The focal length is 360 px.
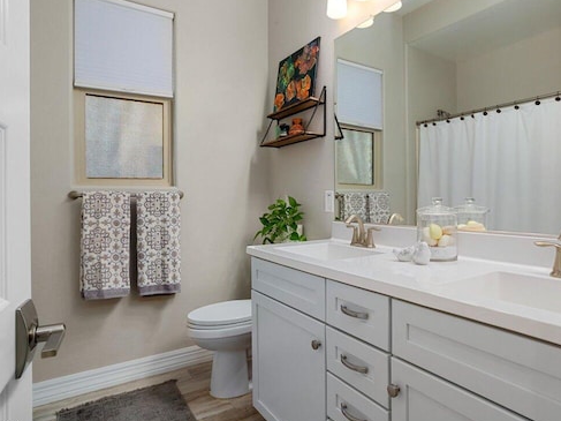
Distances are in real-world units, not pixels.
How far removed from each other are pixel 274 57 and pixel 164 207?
1362 mm

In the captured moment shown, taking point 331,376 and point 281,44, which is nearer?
point 331,376

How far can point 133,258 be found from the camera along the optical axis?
2341 mm

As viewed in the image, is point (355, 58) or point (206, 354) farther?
point (206, 354)

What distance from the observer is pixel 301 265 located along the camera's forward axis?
4.51 ft

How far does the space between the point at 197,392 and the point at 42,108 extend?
71.6 inches

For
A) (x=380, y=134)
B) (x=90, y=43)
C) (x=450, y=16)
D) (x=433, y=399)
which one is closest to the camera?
(x=433, y=399)

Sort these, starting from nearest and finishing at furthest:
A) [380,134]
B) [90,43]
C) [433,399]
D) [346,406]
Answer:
[433,399], [346,406], [380,134], [90,43]

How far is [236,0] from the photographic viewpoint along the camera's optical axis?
2.61m

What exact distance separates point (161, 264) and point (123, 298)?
31 cm

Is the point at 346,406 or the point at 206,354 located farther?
the point at 206,354

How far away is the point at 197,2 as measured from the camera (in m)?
2.48

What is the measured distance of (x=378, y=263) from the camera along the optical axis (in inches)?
50.8

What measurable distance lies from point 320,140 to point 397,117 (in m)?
0.58

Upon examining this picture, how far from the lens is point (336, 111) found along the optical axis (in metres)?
2.01

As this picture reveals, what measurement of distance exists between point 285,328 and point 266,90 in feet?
6.15

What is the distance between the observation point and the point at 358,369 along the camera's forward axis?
42.9 inches

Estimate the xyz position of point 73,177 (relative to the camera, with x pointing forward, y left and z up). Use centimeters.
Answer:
(218, 120, 20)

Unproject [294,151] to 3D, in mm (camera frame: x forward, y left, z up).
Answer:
(2436, -102, 405)

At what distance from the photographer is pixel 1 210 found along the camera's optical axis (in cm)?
50

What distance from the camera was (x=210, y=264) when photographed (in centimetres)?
256

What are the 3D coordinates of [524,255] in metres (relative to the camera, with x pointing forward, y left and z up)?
(1.15, -0.83, -0.15)

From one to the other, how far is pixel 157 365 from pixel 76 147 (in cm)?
144
